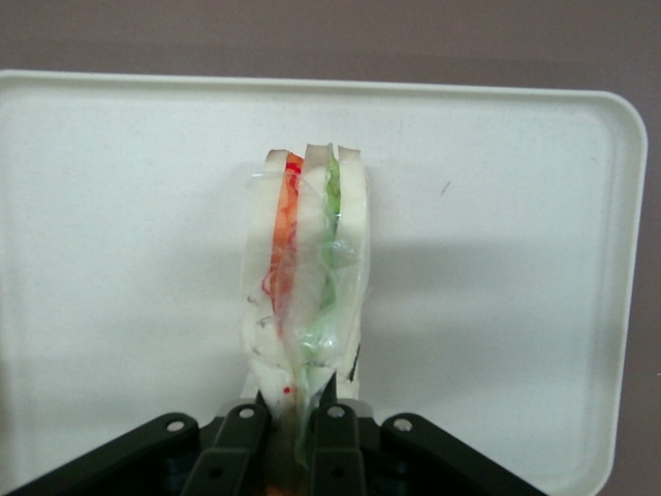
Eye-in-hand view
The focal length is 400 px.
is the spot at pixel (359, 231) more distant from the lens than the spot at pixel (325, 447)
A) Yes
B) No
A)

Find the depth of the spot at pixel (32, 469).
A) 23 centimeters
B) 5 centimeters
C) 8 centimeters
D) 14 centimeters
A)

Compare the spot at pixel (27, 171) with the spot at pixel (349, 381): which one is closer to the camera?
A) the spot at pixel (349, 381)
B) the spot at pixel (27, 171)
A)

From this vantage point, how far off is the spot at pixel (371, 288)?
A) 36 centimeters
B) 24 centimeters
B)

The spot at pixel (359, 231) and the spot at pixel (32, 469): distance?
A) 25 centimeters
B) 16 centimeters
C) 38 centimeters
A)

